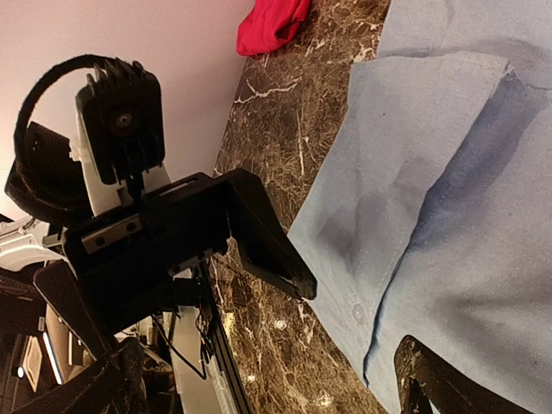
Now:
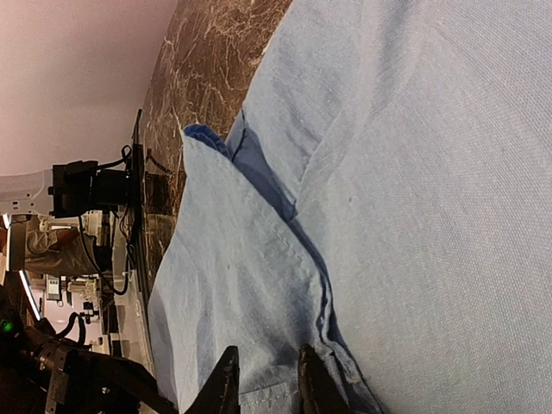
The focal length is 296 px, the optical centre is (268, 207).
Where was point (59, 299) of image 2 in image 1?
hidden
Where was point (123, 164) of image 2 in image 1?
[188, 272]
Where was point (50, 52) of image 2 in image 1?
hidden
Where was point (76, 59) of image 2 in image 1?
hidden
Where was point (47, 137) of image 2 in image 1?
hidden
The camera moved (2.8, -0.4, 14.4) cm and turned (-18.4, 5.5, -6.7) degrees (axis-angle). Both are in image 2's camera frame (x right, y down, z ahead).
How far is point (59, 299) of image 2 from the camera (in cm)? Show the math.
In image 1: hidden, so can't triangulate
Depth ≈ 292.7 cm
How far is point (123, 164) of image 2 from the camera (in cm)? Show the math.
In image 1: (188, 272)
Lens distortion: too large to triangulate
Depth ≈ 53.0 cm
